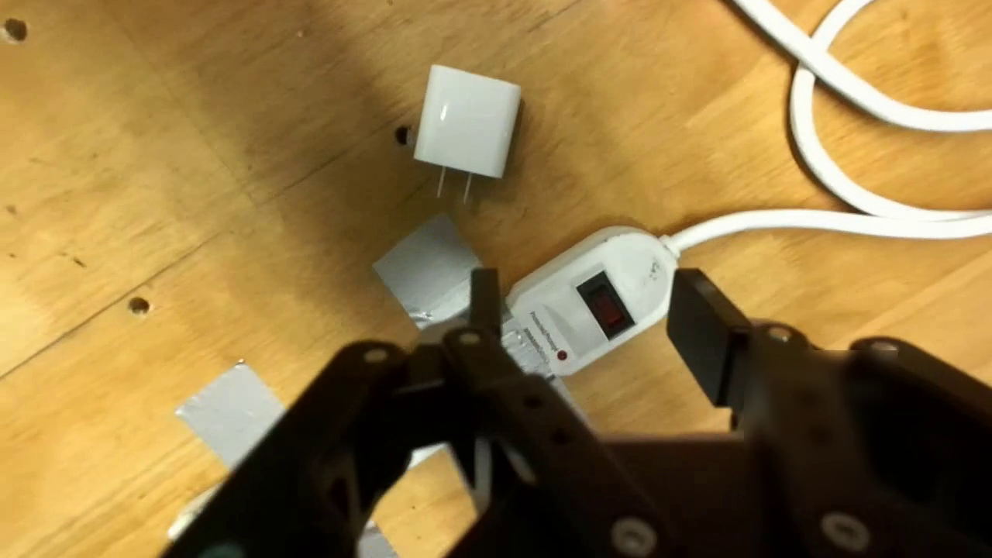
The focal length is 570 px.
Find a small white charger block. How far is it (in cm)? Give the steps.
Location: (470, 101)
Opposite edges: (455, 168), (477, 75)
Apparent size = √((477 - 455)² + (168 - 75)²) = 96 px
Physical size ≈ 4.2 cm
Depth = focal length · physical size / apparent size = 570 · 4.2 / 96 = 24.9 cm
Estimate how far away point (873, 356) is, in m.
0.115
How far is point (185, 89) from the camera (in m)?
0.265
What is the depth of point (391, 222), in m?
0.287
